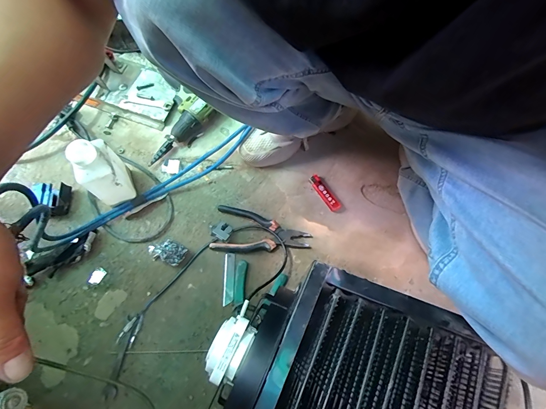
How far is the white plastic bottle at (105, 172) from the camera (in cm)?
56.3
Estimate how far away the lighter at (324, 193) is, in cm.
62.8
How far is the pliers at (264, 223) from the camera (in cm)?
59.0
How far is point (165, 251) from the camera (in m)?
0.554
